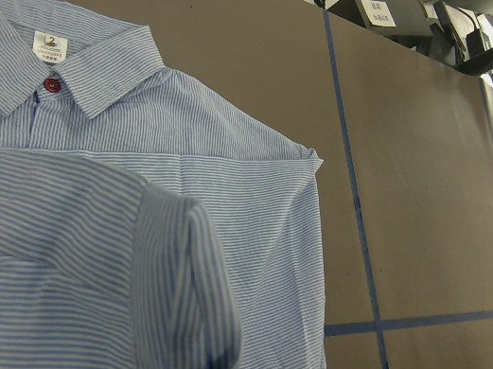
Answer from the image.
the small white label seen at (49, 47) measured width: 0.026 meters
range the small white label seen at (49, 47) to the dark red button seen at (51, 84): 0.035 meters
